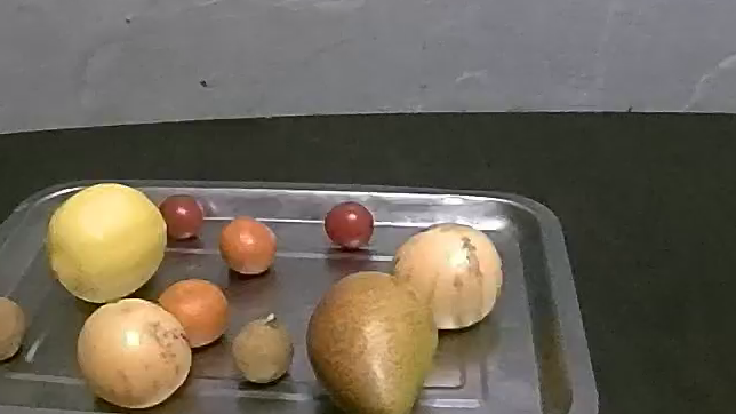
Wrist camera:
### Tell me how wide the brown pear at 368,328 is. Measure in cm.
4.9 centimeters

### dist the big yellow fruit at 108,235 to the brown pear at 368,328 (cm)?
13.7 centimeters or so.

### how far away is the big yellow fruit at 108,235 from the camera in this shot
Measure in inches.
Roughly 14.8 inches from the viewpoint.

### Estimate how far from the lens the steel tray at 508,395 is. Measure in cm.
34.6 centimeters.

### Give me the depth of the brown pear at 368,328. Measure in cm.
31.7 centimeters, roughly.

